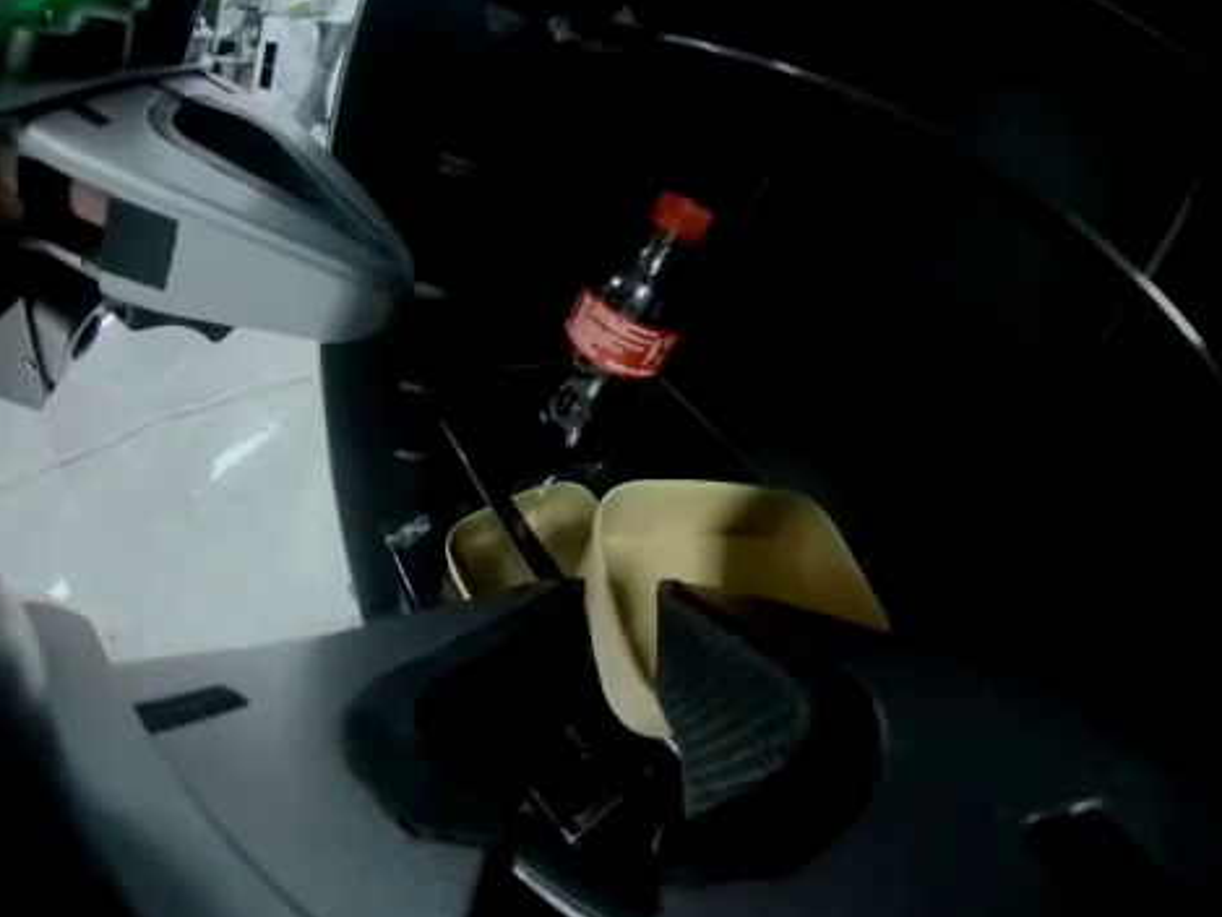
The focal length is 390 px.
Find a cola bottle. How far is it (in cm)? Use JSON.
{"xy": [613, 329], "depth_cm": 18.8}
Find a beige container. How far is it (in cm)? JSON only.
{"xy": [480, 553], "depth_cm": 31.9}
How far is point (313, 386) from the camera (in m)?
0.659
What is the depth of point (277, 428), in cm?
56.1
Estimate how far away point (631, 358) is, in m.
0.196
